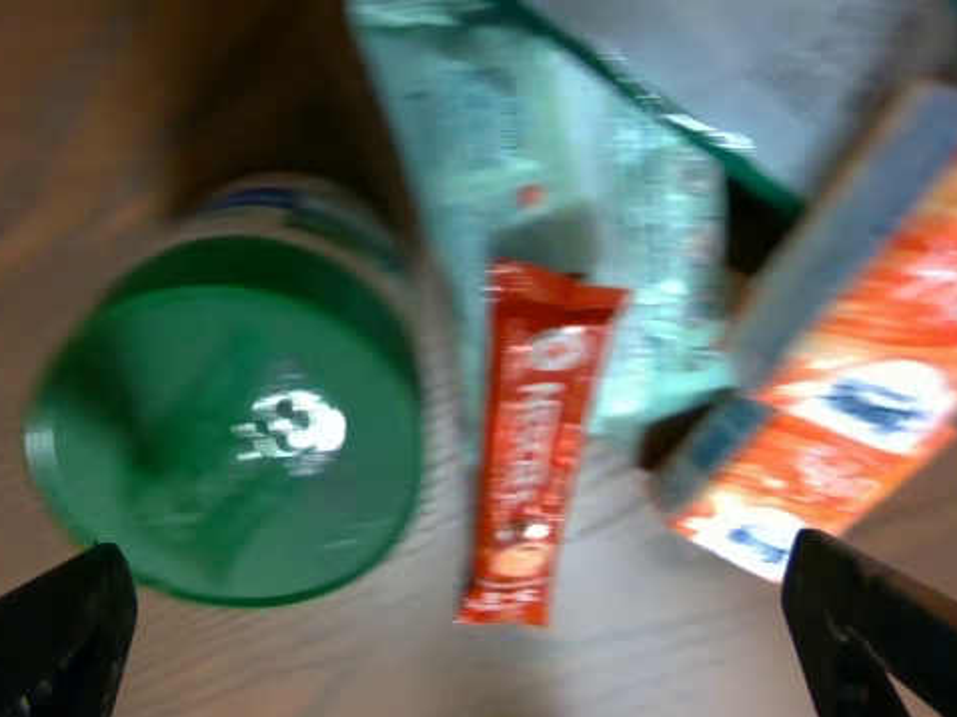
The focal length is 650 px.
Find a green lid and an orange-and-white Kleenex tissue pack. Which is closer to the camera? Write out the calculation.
Green lid: at (223, 427), depth ~ 10.7 cm
Orange-and-white Kleenex tissue pack: at (929, 269), depth ~ 14.6 cm
Compare the depths: 10.7 < 14.6
Closer: green lid
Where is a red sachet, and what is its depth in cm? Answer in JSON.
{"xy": [553, 311], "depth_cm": 15.6}
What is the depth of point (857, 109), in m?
0.141
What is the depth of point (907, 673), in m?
0.067
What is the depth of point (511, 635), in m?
0.252
